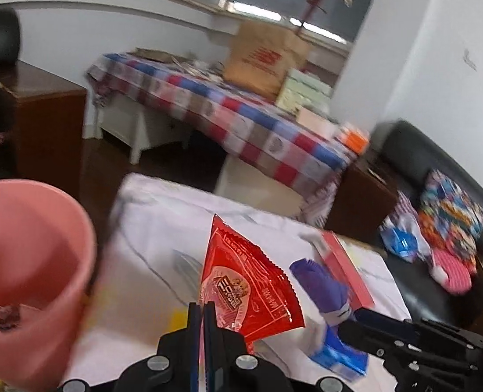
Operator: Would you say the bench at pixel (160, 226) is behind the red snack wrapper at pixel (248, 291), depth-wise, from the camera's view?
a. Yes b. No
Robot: a. Yes
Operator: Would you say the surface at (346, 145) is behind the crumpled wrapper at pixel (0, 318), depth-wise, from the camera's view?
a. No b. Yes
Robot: b. Yes
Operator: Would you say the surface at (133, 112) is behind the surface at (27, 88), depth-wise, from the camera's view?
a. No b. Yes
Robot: b. Yes
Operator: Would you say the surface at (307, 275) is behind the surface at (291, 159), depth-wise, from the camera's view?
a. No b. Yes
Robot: a. No
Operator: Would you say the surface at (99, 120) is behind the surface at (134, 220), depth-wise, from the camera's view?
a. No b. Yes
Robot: b. Yes
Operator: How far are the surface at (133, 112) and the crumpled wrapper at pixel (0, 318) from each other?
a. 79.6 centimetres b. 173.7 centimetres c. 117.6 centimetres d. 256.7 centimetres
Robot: c. 117.6 centimetres
